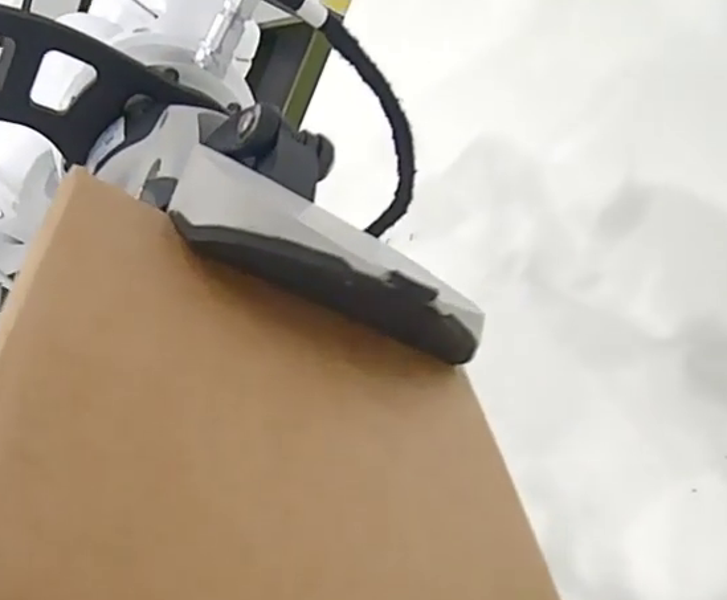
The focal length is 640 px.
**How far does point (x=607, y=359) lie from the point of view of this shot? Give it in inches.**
approx. 11.7 in

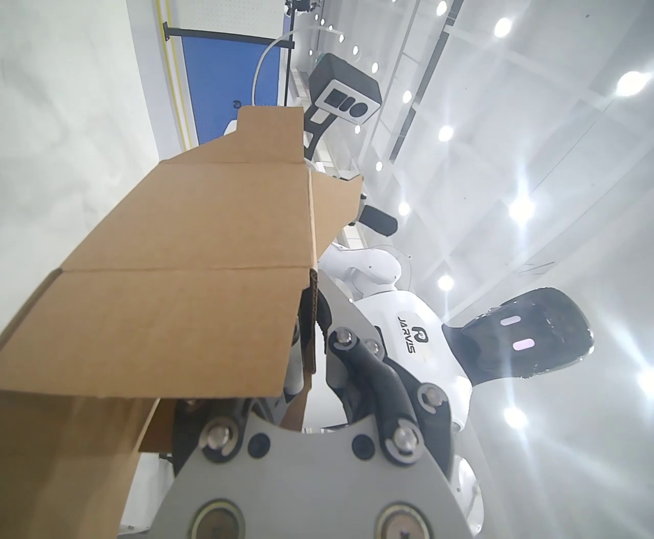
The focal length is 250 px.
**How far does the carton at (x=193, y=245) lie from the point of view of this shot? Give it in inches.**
approx. 2.8 in

